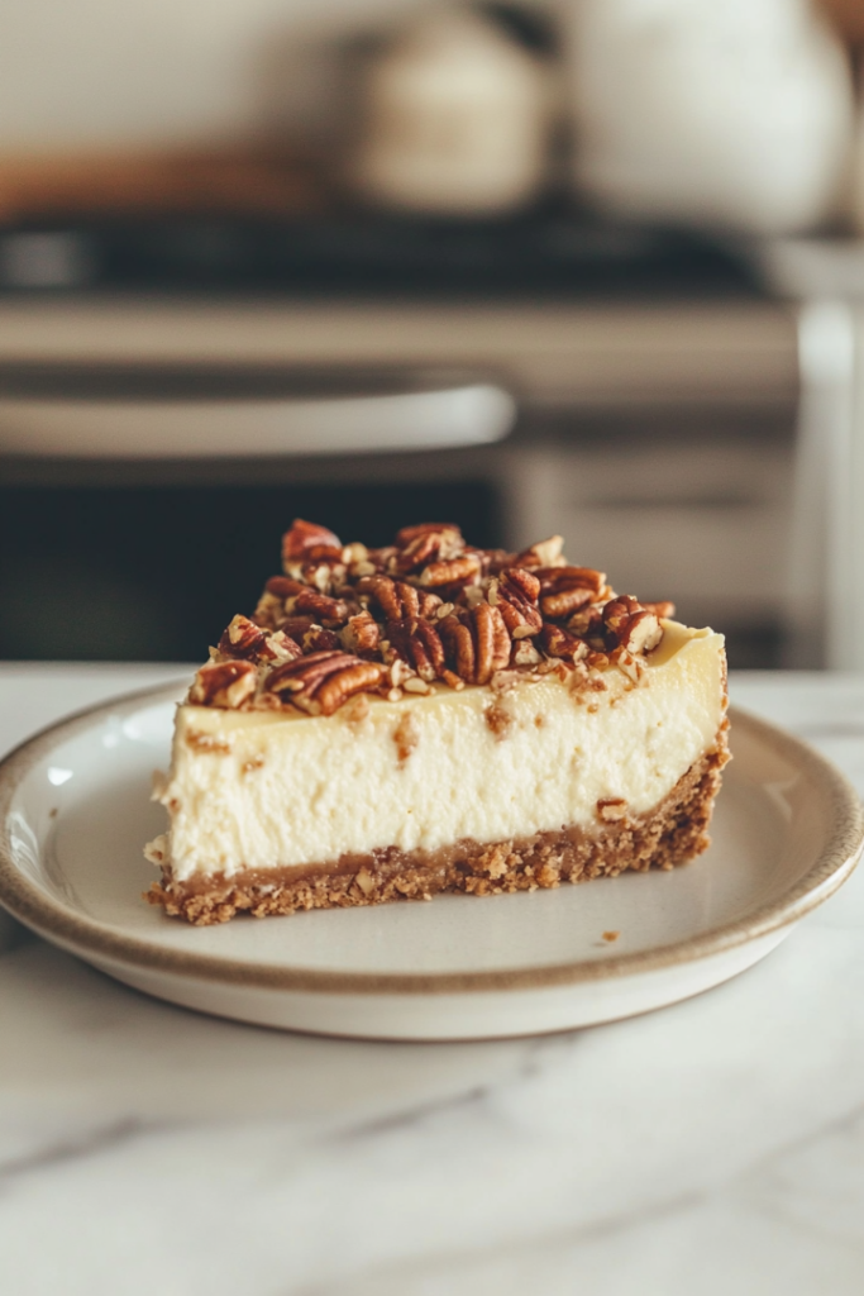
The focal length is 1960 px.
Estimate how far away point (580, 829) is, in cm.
39.1
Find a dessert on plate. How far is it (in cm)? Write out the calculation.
Position in the image: (434, 734)
Edge pixels: (162, 780), (725, 691)
Size in pixels = √((725 - 162)² + (780 - 691)²) = 570 px
True size ≈ 11.2 cm
Distance = focal length · true size / size in pixels = 1960 · 11.2 / 570 = 38.5 cm
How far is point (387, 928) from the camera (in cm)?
36.6
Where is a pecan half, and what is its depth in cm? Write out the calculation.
Position in the image: (316, 677)
Edge pixels: (265, 687), (382, 666)
Size in pixels = √((382 - 265)² + (687 - 666)²) = 119 px
True size ≈ 2.3 cm
Distance = focal length · true size / size in pixels = 1960 · 2.3 / 119 = 37.9 cm
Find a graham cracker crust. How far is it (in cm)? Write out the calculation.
Position in the image: (467, 861)
Edge pixels: (151, 903), (710, 814)
Size in pixels = √((710 - 151)² + (903 - 814)²) = 566 px
True size ≈ 11.1 cm
Distance = focal length · true size / size in pixels = 1960 · 11.1 / 566 = 38.4 cm
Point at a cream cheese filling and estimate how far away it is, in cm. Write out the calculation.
Position in the image: (438, 766)
Edge pixels: (170, 813), (721, 711)
Size in pixels = √((721 - 170)² + (813 - 711)²) = 560 px
True size ≈ 10.9 cm
Distance = focal length · true size / size in pixels = 1960 · 10.9 / 560 = 38.1 cm
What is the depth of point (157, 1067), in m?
0.322
